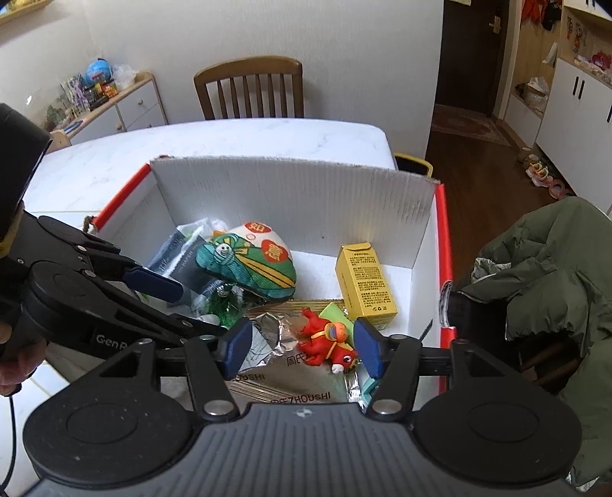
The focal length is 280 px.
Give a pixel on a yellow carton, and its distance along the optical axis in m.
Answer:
[365,283], 0.229 m

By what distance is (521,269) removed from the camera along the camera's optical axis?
1.442ft

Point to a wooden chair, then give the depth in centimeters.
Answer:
[244,92], 104.2 centimeters

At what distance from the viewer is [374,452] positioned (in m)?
0.04

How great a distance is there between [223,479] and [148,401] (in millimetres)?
28

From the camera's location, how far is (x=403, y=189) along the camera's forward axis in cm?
21.3

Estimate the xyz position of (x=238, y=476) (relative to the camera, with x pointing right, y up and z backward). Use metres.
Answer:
(-0.011, -0.037, -0.037)

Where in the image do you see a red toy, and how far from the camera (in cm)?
(325,340), 19.1 cm

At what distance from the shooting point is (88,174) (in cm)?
49.6

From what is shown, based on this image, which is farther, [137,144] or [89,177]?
[137,144]

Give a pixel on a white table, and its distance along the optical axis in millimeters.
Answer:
(230,145), 476 millimeters

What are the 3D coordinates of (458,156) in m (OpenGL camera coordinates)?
(1.123, 0.718, -1.772)

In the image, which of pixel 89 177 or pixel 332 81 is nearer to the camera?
pixel 89 177

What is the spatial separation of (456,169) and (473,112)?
1.28m

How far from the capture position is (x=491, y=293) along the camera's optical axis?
0.52 meters

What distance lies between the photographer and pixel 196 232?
254mm

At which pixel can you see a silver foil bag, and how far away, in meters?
(275, 363), 0.183 meters

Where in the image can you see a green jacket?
[555, 275]

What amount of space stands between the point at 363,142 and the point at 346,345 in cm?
36.0

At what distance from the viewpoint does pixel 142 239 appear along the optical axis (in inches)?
10.53

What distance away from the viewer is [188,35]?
2.962 feet

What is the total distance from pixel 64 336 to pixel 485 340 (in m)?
0.66

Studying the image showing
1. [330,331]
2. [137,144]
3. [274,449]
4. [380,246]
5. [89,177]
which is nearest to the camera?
[274,449]
